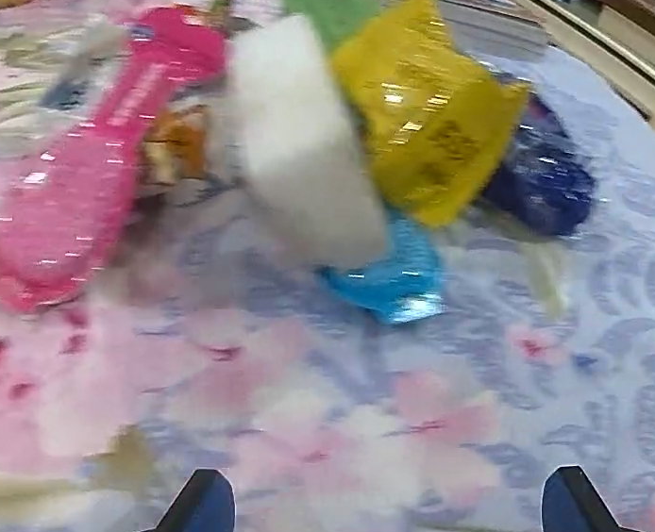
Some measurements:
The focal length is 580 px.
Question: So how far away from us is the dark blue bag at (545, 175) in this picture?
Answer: 21.2cm

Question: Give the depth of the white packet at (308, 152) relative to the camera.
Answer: 13.9cm

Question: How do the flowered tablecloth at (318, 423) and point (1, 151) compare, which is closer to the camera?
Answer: the flowered tablecloth at (318, 423)

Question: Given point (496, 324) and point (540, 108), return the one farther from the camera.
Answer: point (540, 108)

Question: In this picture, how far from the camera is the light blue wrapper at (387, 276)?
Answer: 17.6cm

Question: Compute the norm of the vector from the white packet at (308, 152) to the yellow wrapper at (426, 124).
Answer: 4.5cm

